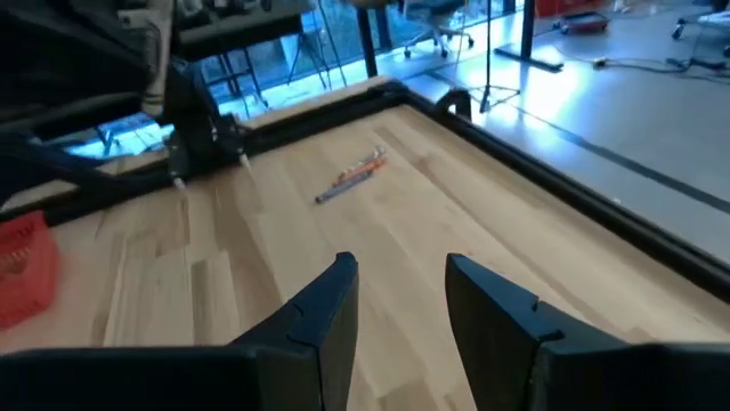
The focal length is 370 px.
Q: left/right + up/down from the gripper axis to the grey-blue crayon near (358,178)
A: 1.2 in left, 3.6 in down
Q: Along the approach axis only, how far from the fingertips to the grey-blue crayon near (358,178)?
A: 15.9 in
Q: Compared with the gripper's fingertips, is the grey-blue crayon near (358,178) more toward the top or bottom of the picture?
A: top
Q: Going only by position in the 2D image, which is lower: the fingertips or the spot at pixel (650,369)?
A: the spot at pixel (650,369)
